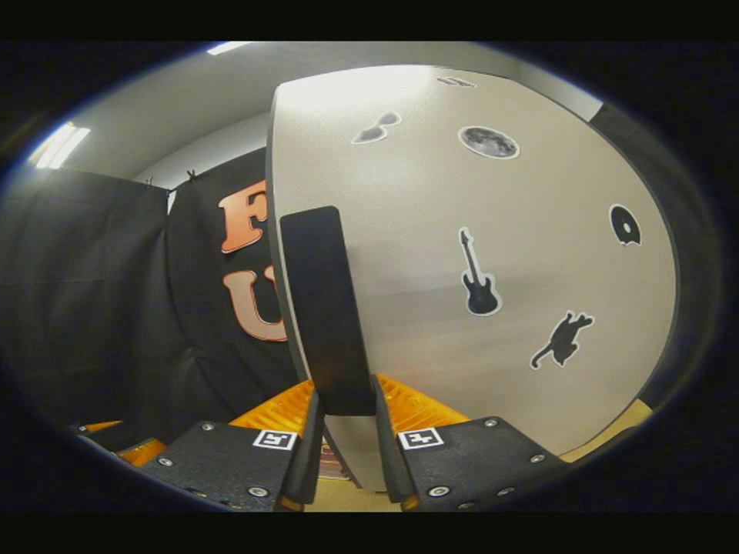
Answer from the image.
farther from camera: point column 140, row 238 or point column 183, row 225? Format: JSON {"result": "point column 183, row 225"}
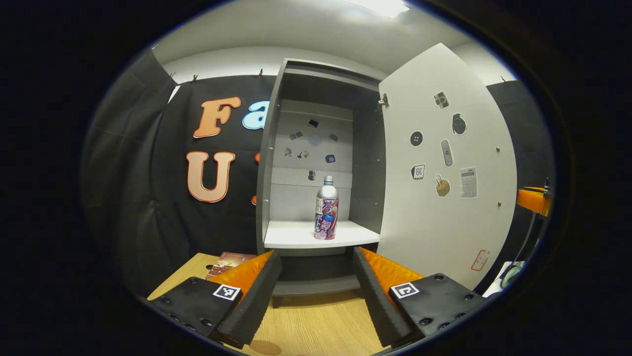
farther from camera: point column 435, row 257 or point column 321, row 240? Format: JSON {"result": "point column 321, row 240"}
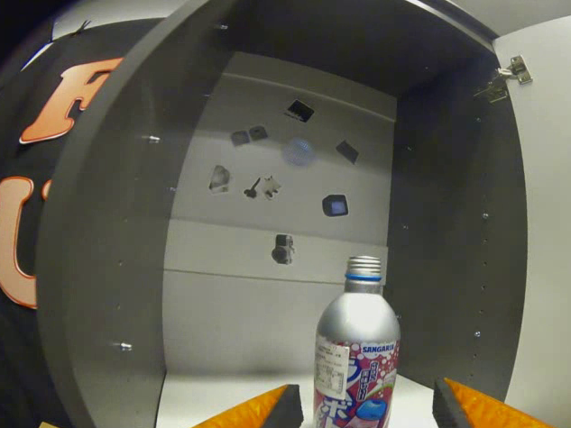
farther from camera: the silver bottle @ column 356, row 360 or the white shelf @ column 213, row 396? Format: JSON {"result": "white shelf"}
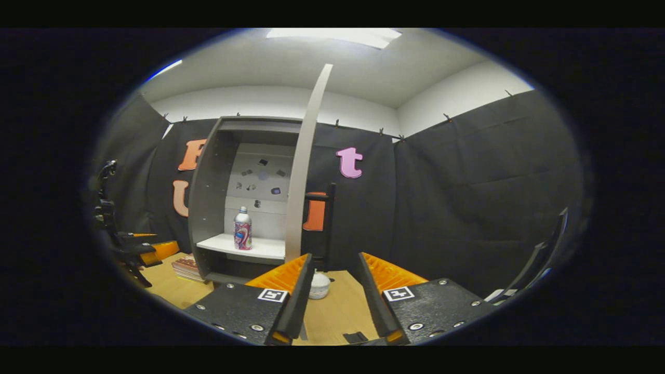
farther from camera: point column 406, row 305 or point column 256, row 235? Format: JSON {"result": "point column 256, row 235"}
